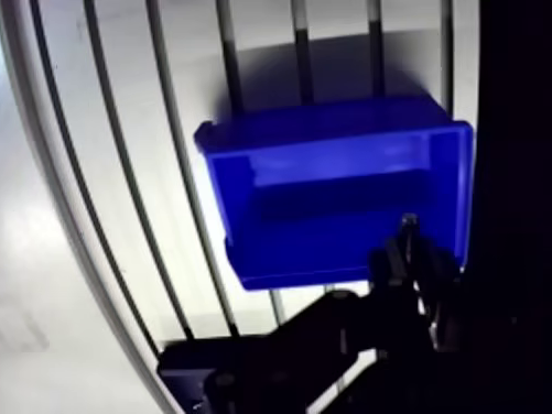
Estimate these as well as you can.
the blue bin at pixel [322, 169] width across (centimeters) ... 11.7
